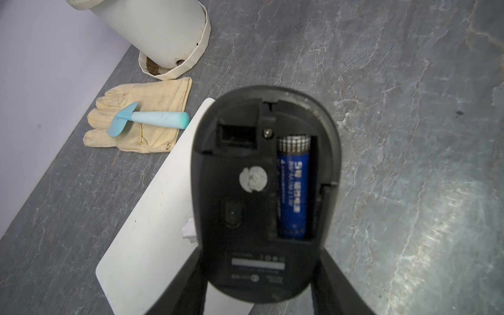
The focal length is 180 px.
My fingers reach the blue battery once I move 0.014 meters to the right, 0.059 meters up and 0.005 meters back.
